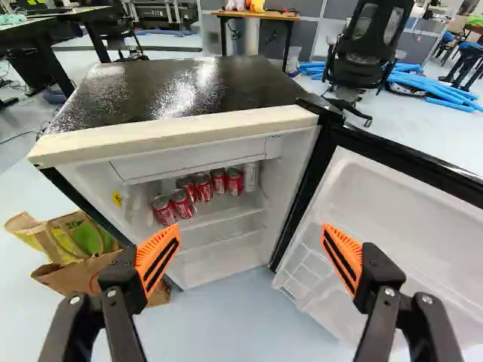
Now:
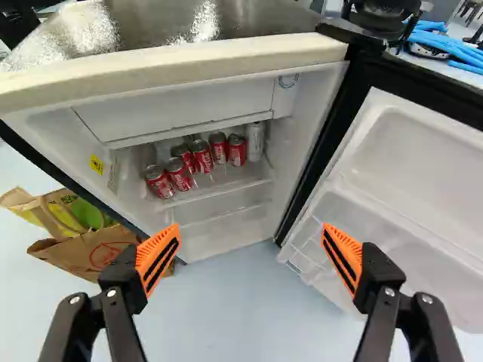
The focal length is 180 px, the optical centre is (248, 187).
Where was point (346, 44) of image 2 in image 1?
[317, 115]
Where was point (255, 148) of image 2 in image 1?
[251, 180]
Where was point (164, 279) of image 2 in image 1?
[159, 305]
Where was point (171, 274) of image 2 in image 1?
[167, 301]
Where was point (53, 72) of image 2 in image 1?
[102, 137]
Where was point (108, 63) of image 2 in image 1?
[144, 132]
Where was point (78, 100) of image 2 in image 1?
[119, 156]
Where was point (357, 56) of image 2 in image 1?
[326, 123]
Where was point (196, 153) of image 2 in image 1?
[199, 185]
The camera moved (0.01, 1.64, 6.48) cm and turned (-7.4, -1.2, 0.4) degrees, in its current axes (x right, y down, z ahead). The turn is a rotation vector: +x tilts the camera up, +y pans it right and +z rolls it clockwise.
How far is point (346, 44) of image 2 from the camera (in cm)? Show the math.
Same point in image 1: (317, 115)
Lens distortion: small
Without the rotation = (317, 115) rotated by (7.4, 1.2, -0.4) degrees = (325, 85)
Parallax in y = 85 - 44 = 41 px
Pixels from centre = 85 - 187 = -102 px
Depth = (focal length · move down - pixels from centre · move ahead) / parallax = (180 · 1.64 - (-102) · 6.48) / 41 = (295.2 - (-660.96)) / 41 = 956.16 / 41 = 23.3 cm
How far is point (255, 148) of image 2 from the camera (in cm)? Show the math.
Same point in image 1: (251, 180)
Lens distortion: small
Without the rotation = (251, 180) rotated by (7.4, 1.2, -0.4) degrees = (255, 156)
Parallax in y = 156 - 148 = 8 px, too small to triangulate
Depth by eye ≈ 58.3 cm
